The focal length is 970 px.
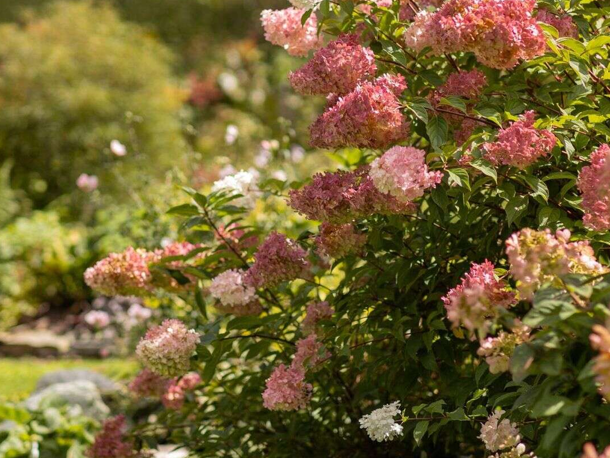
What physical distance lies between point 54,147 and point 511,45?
26.2 ft

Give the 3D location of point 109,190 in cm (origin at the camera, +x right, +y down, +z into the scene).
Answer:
(-184, -36, 914)

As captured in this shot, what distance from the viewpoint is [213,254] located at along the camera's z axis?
10.2ft

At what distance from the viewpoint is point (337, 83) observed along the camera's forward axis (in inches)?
97.9

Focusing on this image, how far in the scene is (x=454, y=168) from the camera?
237cm

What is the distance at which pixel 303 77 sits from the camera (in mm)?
2503

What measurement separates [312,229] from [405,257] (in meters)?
2.49

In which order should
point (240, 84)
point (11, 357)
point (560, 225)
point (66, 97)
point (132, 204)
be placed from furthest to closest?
point (240, 84)
point (66, 97)
point (11, 357)
point (132, 204)
point (560, 225)

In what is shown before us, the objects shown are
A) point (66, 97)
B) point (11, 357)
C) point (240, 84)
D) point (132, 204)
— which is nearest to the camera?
point (132, 204)

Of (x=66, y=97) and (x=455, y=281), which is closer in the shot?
(x=455, y=281)

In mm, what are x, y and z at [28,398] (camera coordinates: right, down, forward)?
(-1420, 870, 5035)

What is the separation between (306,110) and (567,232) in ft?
32.2

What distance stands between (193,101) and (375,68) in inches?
500

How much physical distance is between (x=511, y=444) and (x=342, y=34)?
1.20m

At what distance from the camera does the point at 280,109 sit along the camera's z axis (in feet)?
46.1

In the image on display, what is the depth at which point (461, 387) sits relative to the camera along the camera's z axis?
2.53 metres

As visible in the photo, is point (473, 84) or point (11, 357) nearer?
point (473, 84)

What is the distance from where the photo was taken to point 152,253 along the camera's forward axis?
10.9 ft

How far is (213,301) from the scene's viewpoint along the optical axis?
10.8 feet

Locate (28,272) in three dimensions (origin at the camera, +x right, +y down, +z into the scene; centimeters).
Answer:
(-232, 37, 817)

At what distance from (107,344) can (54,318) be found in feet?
3.35

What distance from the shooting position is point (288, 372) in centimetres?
279

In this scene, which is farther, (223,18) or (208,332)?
(223,18)
